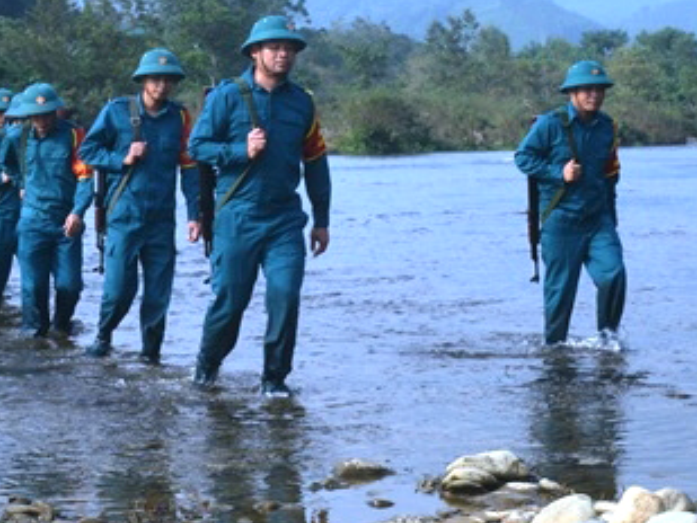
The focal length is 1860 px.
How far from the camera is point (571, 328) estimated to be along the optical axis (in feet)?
46.5

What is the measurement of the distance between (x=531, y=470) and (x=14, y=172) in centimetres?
836

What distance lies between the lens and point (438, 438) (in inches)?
377

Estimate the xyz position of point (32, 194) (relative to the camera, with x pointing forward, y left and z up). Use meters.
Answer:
(14.22, 2.35, 0.49)

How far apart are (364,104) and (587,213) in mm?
63259

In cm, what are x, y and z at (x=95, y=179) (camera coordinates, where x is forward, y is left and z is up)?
(1349, 179, 58)

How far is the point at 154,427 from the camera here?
10088 millimetres

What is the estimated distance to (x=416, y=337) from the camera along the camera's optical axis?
13857 mm

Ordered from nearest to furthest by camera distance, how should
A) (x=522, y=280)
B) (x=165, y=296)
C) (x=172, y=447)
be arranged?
(x=172, y=447)
(x=165, y=296)
(x=522, y=280)

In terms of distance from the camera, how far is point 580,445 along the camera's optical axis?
921 cm

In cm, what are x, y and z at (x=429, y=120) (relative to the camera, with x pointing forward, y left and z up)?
(7848, -343, 594)

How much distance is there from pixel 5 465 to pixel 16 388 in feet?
8.52

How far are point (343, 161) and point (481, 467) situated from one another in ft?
189

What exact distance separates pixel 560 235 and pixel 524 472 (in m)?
3.91

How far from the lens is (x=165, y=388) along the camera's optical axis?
11418mm

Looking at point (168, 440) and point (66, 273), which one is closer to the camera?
point (168, 440)

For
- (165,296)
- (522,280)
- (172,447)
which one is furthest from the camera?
(522,280)

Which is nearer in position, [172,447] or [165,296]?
[172,447]

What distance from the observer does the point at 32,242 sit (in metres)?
14.2

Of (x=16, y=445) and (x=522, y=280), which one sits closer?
(x=16, y=445)

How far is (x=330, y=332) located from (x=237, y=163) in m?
3.98

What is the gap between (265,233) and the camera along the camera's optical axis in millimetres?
10715

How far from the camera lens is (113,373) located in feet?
40.1
